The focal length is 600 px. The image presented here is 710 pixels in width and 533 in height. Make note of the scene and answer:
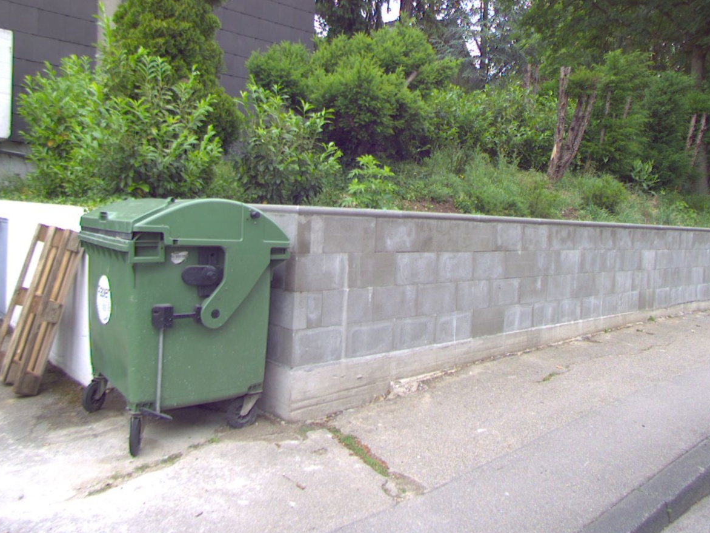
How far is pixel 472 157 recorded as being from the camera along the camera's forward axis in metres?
8.84

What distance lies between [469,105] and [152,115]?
7.84 metres

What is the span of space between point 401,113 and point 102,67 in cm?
370

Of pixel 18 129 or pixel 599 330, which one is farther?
pixel 18 129

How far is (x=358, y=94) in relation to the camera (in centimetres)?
680

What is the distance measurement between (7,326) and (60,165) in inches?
75.7

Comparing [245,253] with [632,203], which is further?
[632,203]

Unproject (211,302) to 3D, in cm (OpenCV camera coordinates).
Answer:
(-85, 20, 355)

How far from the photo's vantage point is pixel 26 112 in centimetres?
716

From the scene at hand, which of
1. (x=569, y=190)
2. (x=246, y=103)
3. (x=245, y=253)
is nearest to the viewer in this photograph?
(x=245, y=253)

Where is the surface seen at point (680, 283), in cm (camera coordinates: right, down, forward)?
(454, 22, 851)

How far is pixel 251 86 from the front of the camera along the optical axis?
221 inches

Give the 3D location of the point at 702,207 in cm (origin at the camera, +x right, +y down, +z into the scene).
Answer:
(845, -138, 1476)

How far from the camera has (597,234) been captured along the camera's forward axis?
268 inches

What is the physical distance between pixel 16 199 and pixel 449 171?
18.2 feet

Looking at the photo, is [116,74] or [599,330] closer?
[116,74]

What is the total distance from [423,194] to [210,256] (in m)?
4.56

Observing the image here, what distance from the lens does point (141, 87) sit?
5.00 m

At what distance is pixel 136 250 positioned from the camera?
3.31 m

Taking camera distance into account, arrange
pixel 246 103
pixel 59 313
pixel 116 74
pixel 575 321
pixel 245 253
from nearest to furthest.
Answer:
pixel 245 253 → pixel 59 313 → pixel 116 74 → pixel 246 103 → pixel 575 321

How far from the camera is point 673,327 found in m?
7.44

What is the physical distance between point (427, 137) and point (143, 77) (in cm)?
573

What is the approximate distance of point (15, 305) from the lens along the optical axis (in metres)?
4.88
